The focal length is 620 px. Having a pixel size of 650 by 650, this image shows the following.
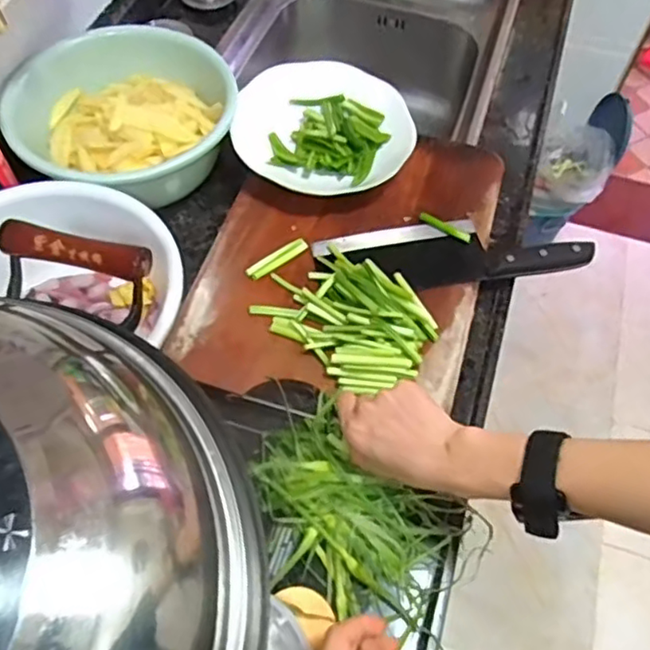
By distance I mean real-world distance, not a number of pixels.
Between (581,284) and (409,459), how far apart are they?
1328 mm

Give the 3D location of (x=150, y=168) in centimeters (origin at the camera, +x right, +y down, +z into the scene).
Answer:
(-18.8, -16.9, 67.1)

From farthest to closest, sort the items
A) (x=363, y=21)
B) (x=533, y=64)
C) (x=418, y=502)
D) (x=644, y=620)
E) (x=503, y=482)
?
(x=644, y=620), (x=363, y=21), (x=533, y=64), (x=418, y=502), (x=503, y=482)

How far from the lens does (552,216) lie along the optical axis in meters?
1.449

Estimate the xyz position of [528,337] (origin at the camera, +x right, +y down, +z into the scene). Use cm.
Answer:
(51.1, 3.1, 155.6)

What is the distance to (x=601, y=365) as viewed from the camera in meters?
1.515

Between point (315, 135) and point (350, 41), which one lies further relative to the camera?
point (350, 41)

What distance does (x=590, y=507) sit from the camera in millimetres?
393

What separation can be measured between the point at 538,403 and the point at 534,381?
5.5 cm

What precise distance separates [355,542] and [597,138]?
4.059 ft

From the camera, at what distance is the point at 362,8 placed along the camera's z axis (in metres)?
1.015

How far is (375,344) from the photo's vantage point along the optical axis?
1.889 feet

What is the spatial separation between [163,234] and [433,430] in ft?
0.994

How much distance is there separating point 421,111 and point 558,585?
96.7 centimetres

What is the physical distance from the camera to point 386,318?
0.585 metres

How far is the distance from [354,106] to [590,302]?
1.095 meters

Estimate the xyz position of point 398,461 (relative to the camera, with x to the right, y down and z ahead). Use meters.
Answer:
(0.056, 0.103, 0.468)

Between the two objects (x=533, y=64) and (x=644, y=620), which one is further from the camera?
(x=644, y=620)

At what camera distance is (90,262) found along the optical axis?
437 mm

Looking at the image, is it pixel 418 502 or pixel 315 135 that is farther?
pixel 315 135

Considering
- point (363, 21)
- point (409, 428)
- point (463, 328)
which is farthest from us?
point (363, 21)

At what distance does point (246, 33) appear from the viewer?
0.918 meters

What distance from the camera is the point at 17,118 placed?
654 mm
